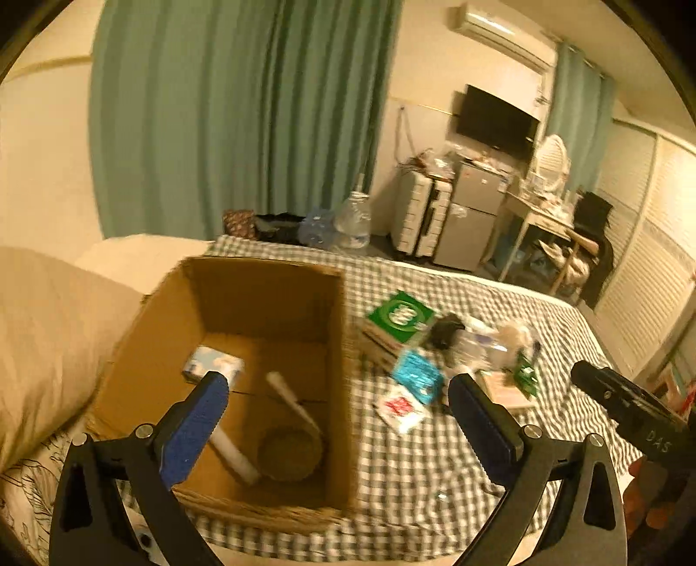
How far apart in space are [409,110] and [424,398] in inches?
78.53

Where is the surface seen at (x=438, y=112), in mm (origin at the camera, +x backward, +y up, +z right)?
(-1548, 1386, 757)

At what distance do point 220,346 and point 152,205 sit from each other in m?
0.819

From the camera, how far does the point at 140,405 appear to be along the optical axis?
0.699 ft

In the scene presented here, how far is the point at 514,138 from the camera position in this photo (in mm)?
1495

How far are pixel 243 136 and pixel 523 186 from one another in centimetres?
215.5

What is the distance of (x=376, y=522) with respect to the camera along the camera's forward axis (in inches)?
8.85

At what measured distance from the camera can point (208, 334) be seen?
1.285 ft

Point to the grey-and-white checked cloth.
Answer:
[435, 470]

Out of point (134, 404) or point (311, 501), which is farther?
point (311, 501)

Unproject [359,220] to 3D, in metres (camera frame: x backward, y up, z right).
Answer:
(-1.594, 0.471, 0.137)

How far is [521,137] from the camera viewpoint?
4.845ft

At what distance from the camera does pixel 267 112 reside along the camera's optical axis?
1603 mm

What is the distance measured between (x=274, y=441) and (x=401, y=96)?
6.978 ft

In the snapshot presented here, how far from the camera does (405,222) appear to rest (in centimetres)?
172.0

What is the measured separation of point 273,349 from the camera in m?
0.390

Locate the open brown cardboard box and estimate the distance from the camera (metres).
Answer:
(243, 348), 0.383 metres

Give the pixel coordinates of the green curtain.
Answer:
(226,113)

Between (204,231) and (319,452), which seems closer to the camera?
(319,452)
